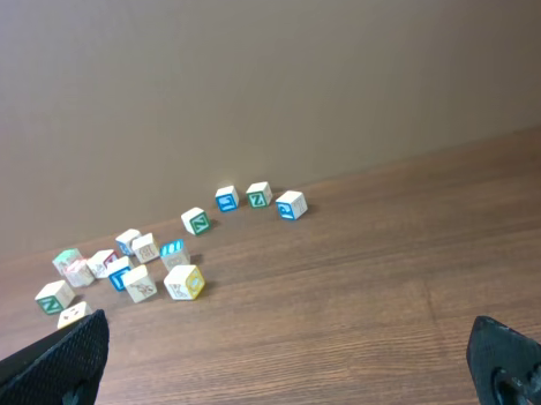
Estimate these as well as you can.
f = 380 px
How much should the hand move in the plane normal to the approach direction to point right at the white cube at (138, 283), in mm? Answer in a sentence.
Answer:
To line the gripper up with the white cube at (138, 283) in its own frame, it should move 186 millimetres left and 217 millimetres down.
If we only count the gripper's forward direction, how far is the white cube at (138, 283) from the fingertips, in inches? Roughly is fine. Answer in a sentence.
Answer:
Only counting the approach direction, the white cube at (138, 283) is forward of the fingertip plane by 12 inches.
